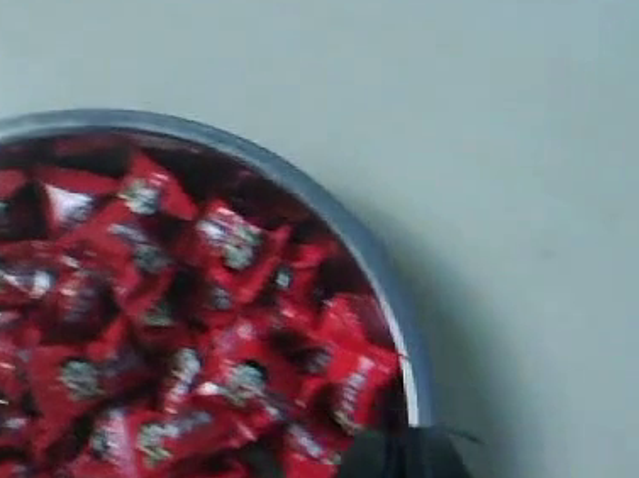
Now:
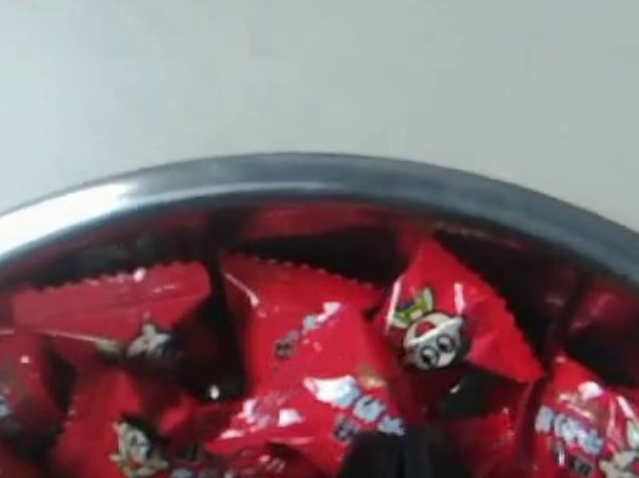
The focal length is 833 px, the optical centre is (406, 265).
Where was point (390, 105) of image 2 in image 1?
[128, 99]
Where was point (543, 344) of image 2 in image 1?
[195, 201]
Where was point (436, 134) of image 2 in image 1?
[154, 112]
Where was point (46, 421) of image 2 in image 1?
out of view
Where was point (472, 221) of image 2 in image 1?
[143, 137]
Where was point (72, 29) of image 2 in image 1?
out of view
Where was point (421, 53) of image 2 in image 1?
[144, 70]
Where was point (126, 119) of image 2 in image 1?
out of view
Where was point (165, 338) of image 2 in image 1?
out of view
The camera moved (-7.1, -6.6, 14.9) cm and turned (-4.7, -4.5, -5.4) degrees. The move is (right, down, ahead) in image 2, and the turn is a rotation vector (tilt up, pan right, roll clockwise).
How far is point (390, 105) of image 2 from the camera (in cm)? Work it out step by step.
Match in image 1: (128, 99)
Lens distortion: small
Without the rotation = (128, 99) rotated by (4.7, 4.5, 5.4) degrees = (214, 9)
Shift in x = 214 - 390 = -176 px
Pixels from centre = 214 - 406 = -192 px
Depth = (focal length * move right - pixels from centre * move ahead) / shift = (833 * (-7.1) - (-192) * 14.9) / (-176) = (-5914.3 - (-2860.8)) / (-176) = -3053.5 / (-176) = 17.3 cm
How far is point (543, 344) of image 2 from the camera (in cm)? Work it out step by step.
Match in image 1: (195, 201)
Lens distortion: small
Without the rotation = (195, 201) rotated by (4.7, 4.5, 5.4) degrees = (272, 117)
Shift in x = 272 - 543 = -271 px
Pixels from centre = 272 - 406 = -134 px
Depth = (focal length * move right - pixels from centre * move ahead) / shift = (833 * (-7.1) - (-134) * 14.9) / (-271) = (-5914.3 - (-1996.6)) / (-271) = -3917.7 / (-271) = 14.5 cm
